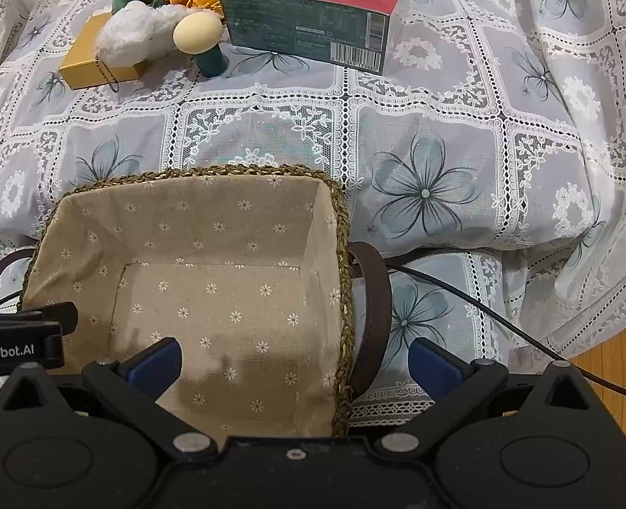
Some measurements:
Relative to the camera, point [591, 149] sits at a depth of 0.221 metres.
Of point [204, 364] and point [538, 288], the camera is farther from point [538, 288].
Out of point [379, 321] and point [247, 21], closest to the camera is point [379, 321].
The distance between the lens and point [270, 363] is 0.267 metres.
Point [526, 24] lies at roughly 0.269 metres from the camera.
